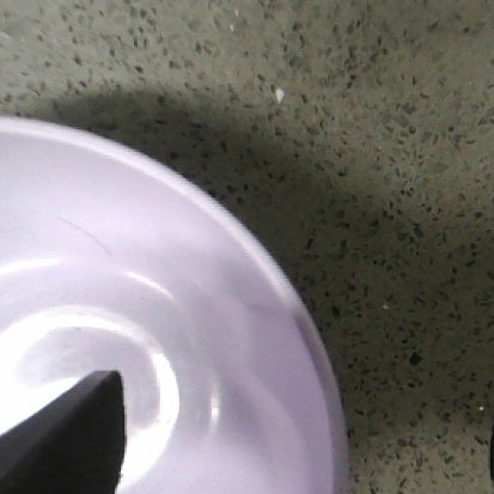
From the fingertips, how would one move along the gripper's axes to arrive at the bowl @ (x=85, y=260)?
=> Should be 5.6 centimetres to the left, 2.1 centimetres up and 3.6 centimetres forward.
